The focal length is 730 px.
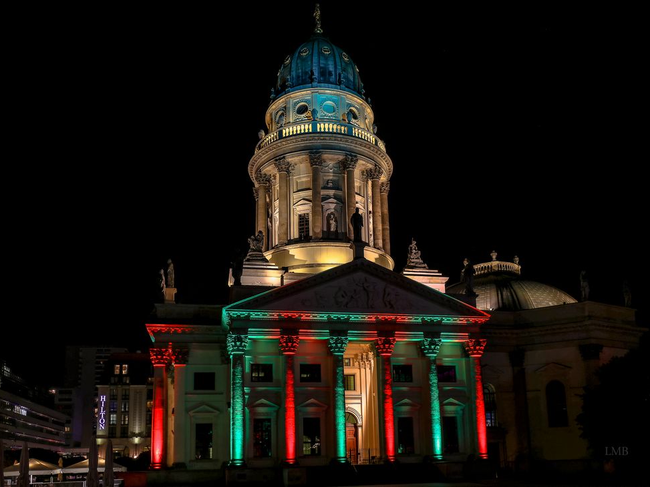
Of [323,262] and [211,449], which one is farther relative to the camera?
[323,262]

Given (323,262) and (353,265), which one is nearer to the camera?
(353,265)

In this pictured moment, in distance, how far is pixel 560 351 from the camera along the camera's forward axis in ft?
183

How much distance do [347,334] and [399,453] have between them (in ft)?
28.9

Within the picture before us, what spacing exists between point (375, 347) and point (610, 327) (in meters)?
19.2

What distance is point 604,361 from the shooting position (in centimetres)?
5453

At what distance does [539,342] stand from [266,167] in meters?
27.6

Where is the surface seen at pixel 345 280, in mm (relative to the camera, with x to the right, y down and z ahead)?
(1359, 2515, 49408)

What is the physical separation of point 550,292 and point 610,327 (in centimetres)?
789

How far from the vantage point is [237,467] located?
4484 centimetres

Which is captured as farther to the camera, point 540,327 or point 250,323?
point 540,327

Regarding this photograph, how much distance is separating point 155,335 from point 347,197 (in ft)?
67.9

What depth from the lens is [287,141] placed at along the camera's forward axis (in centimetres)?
6271

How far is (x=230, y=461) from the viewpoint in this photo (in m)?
45.3

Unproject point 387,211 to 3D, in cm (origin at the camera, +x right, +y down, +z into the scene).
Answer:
(577, -292, 6688)

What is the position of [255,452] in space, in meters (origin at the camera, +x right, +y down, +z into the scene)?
(-4.55, 13.71, 47.65)

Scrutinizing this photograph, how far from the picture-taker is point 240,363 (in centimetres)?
4702

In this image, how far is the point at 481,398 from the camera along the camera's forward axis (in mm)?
49984

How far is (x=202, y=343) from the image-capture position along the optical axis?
5071 cm

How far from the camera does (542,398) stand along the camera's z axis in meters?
55.3

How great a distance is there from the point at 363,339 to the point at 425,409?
6519mm
